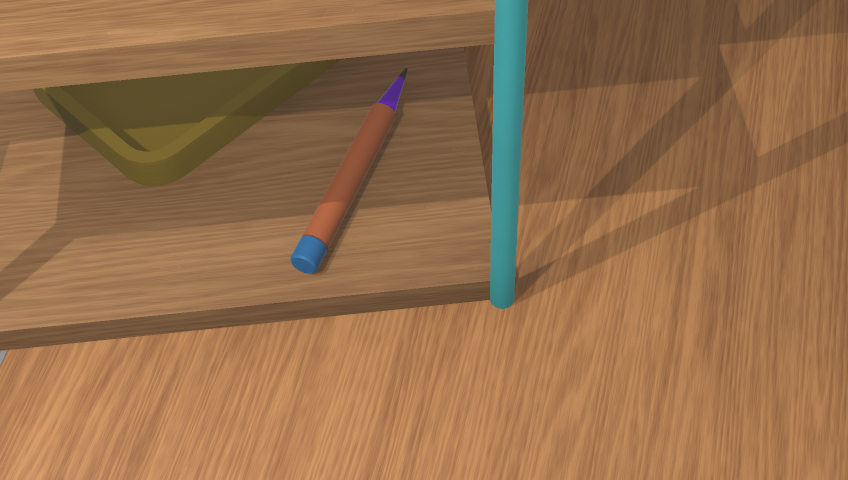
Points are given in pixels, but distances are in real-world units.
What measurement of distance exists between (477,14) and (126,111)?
0.270m

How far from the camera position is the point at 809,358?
0.551 metres

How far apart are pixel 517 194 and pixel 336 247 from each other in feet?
0.365

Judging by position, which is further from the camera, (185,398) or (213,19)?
(185,398)

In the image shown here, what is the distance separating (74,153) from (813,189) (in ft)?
1.242

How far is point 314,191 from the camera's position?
0.597m

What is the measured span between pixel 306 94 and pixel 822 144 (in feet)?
0.893

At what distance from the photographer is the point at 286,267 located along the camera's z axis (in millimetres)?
571

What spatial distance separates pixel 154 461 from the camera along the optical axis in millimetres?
532

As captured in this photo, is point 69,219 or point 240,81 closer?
point 69,219

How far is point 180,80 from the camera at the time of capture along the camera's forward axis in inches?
25.21

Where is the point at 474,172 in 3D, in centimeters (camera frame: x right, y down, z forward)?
(2.5, -3.4, 60.0)

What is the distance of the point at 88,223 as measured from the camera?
0.590 metres

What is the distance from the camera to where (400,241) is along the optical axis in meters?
0.577

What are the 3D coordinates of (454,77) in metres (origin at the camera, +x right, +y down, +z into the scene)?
(0.016, -0.087, 0.639)

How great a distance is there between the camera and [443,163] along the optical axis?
0.604 m

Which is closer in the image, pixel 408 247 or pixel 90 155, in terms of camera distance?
pixel 408 247

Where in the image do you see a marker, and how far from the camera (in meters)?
(347, 181), 0.583 meters
